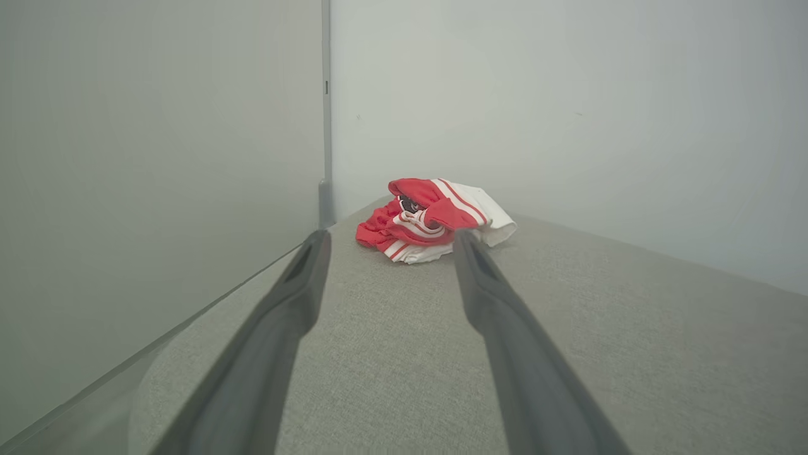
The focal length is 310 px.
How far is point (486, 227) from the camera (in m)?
0.369
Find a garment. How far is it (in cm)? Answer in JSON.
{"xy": [436, 206], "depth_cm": 34.8}
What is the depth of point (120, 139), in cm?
45.2
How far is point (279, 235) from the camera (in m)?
0.824
